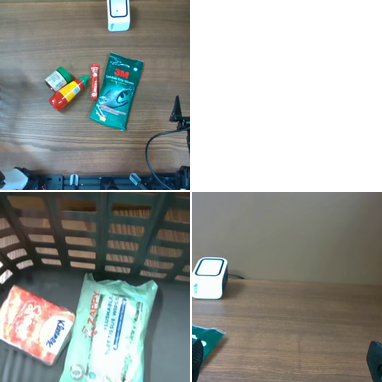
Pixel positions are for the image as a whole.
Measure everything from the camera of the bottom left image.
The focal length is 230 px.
Input: Determine whether the orange tissue pack @ (30, 326) is narrower than 140 millimetres.
Output: yes
Input: The wipes pack @ (109, 340) is how far from the camera? Reply in plain English.
Output: The camera is 223 millimetres from the wipes pack @ (109, 340).
Input: The wipes pack @ (109, 340) to the orange tissue pack @ (30, 326), how far? Reply in plain English.
Output: I'd say 78 millimetres.
